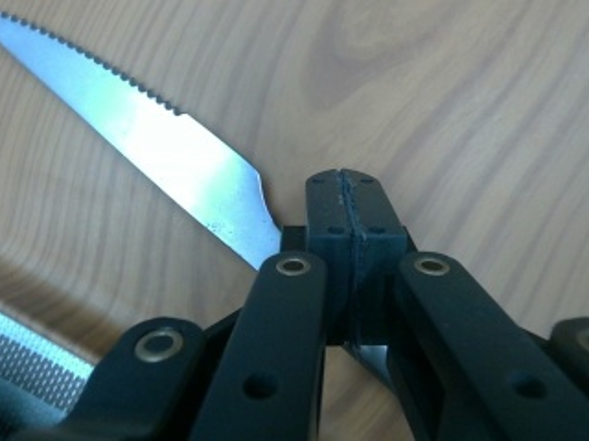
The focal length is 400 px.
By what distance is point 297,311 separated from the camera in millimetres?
63

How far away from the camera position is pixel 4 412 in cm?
11.8

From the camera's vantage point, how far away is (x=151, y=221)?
11.6cm

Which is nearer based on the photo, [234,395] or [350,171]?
[234,395]

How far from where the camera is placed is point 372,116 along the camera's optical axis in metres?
0.110

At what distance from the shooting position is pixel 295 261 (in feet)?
0.252

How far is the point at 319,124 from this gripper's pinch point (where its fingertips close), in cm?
2.3

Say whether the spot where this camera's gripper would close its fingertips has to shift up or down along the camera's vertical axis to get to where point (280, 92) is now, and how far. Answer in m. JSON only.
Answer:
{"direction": "up", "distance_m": 0.032}

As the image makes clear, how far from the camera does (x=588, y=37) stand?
4.13 inches

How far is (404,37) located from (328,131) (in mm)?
34

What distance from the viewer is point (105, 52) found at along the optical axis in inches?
4.66

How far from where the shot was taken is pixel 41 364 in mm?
119

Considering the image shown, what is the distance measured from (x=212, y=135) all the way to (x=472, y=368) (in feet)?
0.292

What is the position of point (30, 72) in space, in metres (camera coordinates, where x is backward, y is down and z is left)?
(-0.120, -0.044, 0.078)

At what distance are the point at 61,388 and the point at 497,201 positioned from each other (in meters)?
0.136

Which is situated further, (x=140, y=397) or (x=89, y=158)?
(x=89, y=158)

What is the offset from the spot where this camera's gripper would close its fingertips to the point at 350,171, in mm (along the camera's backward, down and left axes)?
(-3, -9, -6)

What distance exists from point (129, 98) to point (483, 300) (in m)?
0.105

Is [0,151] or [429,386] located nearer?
[429,386]

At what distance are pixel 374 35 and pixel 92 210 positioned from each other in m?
0.094

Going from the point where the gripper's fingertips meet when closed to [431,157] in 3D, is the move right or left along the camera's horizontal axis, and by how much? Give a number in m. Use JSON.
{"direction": "right", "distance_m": 0.029}

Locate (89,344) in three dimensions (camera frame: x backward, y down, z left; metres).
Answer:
(-0.109, 0.033, 0.055)

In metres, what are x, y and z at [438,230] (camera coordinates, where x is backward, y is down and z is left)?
(-0.108, 0.003, -0.040)

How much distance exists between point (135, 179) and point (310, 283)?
0.071m

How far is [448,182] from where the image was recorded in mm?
108
